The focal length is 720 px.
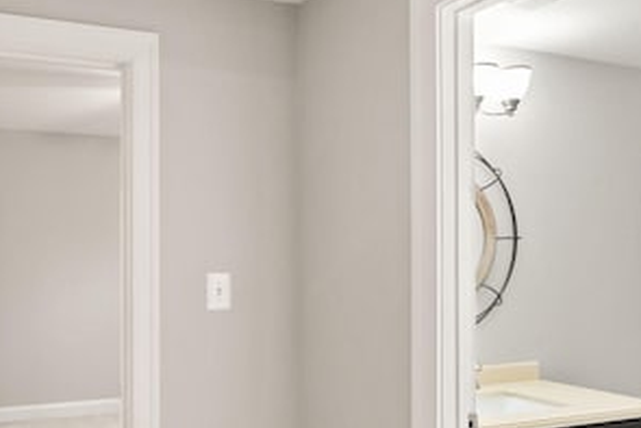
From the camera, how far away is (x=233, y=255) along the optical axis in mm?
2552

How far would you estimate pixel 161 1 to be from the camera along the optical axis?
2.48 meters

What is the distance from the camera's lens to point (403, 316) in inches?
85.8

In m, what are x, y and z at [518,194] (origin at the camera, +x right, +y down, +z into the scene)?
(0.85, -0.07, 3.48)

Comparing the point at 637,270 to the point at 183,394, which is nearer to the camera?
the point at 183,394

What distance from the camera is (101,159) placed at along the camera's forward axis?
6513mm

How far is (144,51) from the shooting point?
7.85 feet

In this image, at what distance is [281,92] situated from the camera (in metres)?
2.71

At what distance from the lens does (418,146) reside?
2.14 m

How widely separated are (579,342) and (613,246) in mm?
503

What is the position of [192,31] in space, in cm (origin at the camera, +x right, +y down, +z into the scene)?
(-45, -62, 253)

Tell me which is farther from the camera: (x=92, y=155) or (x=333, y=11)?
(x=92, y=155)

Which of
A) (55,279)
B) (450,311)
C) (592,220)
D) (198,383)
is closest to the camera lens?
(450,311)

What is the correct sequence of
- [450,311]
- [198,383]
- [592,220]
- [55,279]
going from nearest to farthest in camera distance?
1. [450,311]
2. [198,383]
3. [592,220]
4. [55,279]

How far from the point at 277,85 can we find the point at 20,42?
0.92 metres

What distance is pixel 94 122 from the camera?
585cm

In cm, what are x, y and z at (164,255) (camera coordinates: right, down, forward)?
(-53, 14, 239)

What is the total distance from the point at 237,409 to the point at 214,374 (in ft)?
0.53

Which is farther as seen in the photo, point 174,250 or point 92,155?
point 92,155

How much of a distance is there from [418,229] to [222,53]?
3.22 feet

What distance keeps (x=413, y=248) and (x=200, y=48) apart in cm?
103

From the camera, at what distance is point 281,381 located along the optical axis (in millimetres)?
2620

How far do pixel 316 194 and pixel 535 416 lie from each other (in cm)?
104
